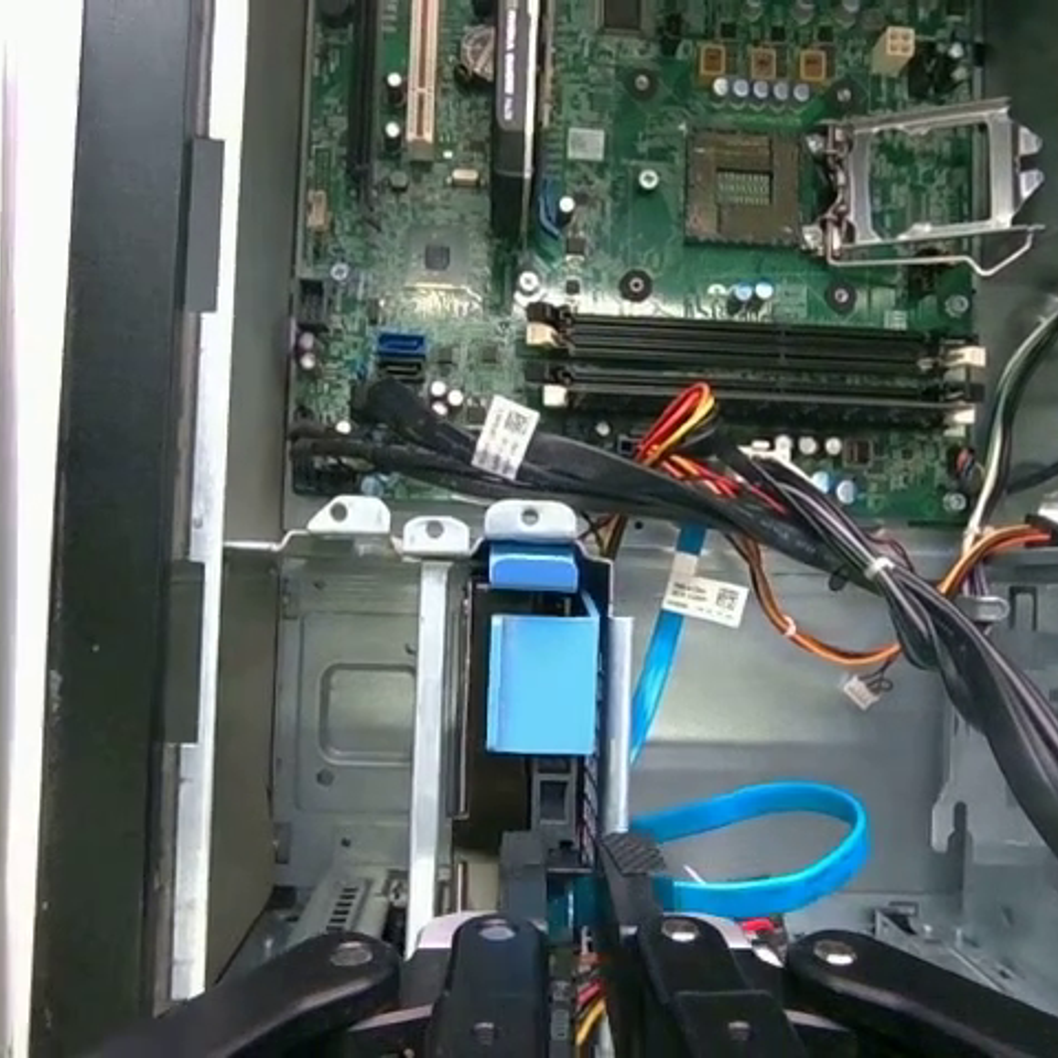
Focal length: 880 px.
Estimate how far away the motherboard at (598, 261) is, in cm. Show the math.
Physical size ≈ 22.5 cm
Opposite edges: (298, 261), (946, 261)
Apparent size = 946 - 298 = 648 px
Distance = focal length · physical size / apparent size = 880 · 22.5 / 648 = 30.6 cm
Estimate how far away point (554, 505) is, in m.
0.166
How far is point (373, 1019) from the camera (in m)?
0.099
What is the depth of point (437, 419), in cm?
24.4
